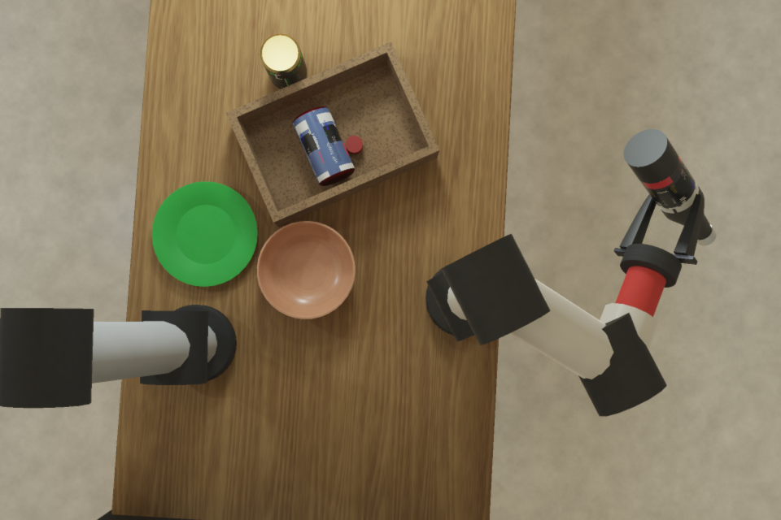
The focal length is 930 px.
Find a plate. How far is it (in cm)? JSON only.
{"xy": [204, 233], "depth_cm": 160.5}
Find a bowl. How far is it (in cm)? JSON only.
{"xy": [306, 270], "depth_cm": 160.1}
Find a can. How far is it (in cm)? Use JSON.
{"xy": [323, 145], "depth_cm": 154.8}
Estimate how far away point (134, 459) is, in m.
1.59
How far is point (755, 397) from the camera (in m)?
2.48
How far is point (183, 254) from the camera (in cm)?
160.3
